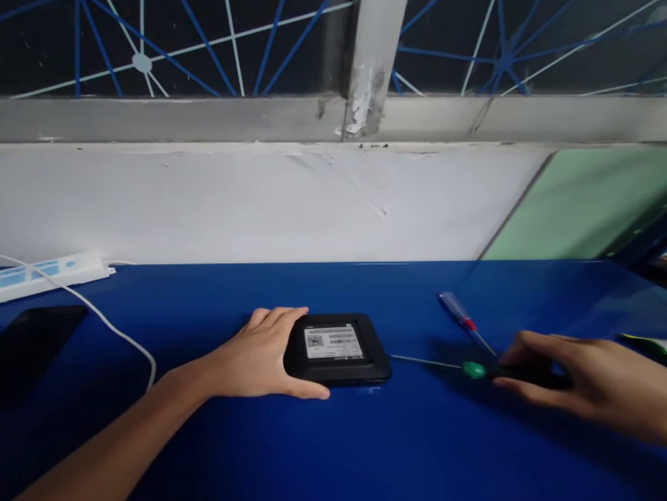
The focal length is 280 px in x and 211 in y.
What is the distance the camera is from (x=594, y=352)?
0.227 meters

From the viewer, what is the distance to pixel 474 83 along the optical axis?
0.473 meters

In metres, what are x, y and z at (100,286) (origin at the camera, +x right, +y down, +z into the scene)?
(-0.367, 0.075, 0.387)

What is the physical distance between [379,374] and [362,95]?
0.453m

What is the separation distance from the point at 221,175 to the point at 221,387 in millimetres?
339

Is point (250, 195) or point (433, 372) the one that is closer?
point (433, 372)

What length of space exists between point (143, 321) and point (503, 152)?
59.1 centimetres

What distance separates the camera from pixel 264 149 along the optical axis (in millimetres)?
366

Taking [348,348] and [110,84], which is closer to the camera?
[348,348]

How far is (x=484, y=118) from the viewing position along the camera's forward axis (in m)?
0.497

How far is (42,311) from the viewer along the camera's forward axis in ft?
1.276

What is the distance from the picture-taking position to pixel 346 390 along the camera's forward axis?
0.266 metres

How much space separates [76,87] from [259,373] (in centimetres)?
52.0

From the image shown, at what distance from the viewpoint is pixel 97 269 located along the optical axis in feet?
1.285

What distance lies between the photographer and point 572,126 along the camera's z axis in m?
0.518

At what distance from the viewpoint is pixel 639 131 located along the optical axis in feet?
1.752

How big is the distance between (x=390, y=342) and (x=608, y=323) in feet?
2.091

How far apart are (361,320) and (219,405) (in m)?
0.190

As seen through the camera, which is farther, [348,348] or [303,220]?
[303,220]

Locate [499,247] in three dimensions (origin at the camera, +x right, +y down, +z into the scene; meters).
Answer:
(0.288, -0.003, 0.551)

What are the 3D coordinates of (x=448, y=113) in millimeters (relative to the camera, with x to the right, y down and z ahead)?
(168, -272, 483)
